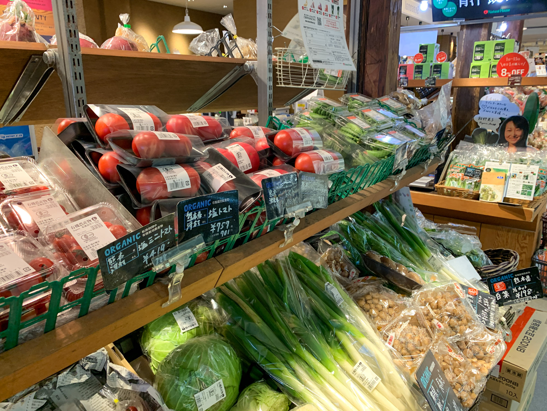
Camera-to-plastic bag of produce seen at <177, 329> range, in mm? 1050
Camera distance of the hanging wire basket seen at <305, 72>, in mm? 1471
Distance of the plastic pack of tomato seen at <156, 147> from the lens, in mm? 824
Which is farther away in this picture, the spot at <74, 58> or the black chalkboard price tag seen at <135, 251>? spot at <74, 58>
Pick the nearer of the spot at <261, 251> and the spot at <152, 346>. spot at <261, 251>
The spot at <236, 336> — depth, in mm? 1091
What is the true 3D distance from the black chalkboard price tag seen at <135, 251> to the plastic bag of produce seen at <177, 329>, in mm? 432
